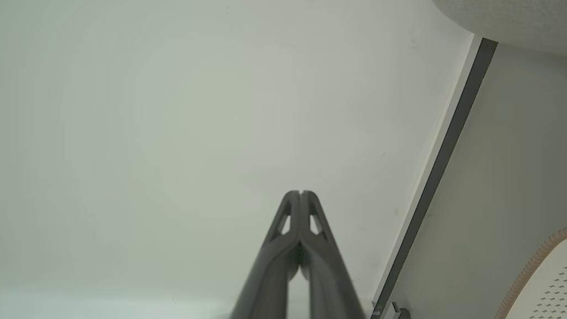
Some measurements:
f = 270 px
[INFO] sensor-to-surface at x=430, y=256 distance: 0.786 m
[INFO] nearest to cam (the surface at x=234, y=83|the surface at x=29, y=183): The surface at x=234, y=83
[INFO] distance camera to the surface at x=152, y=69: 0.637 m
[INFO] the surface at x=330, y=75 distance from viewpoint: 0.641 m
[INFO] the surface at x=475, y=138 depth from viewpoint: 0.648 m
